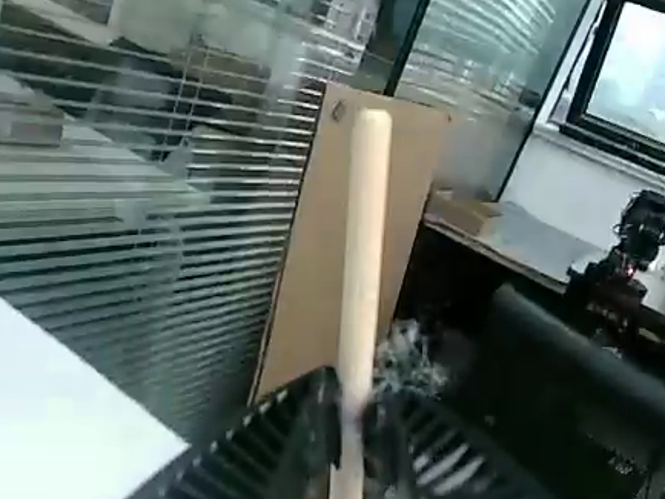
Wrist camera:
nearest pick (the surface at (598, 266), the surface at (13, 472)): The surface at (13, 472)
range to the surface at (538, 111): 2.173 meters
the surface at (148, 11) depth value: 0.846 meters
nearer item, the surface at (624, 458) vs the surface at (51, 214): The surface at (624, 458)
